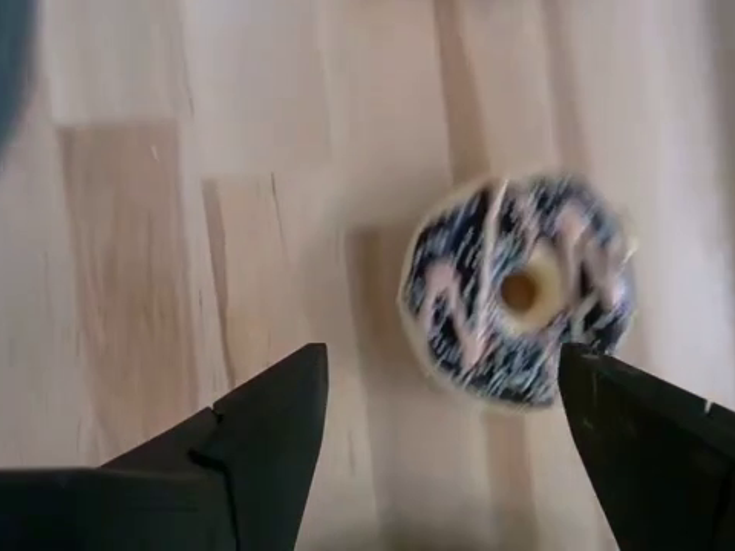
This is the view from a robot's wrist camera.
> Do you think the surface at (529, 288) or the surface at (671, 245) is closer to the camera?
surface at (529, 288)
> Can you tell how far the surface at (179, 351) is from the camera? I need it in cm. Number only.
17.5
> What's the distance to the surface at (80, 400) from the camera position? I need it in cm. Number only.
17.2
> Tell me how far into the scene the surface at (149, 71) sits, measured from the camera. I need it in cm. Number only.
17.5
> How far off is the surface at (297, 213) from whoever took this picture? I need it in cm. Number only.
18.0
